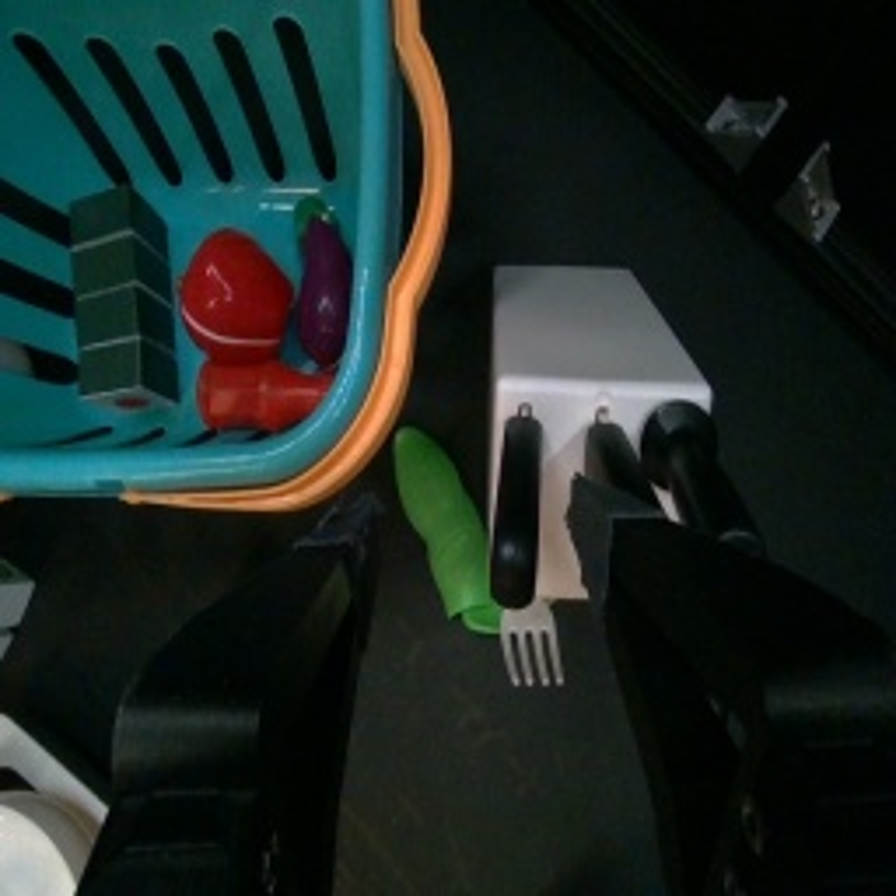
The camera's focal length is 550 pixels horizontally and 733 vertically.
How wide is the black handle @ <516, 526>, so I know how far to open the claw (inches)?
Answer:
roughly 0.4 inches
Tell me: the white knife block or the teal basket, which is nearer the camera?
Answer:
the white knife block
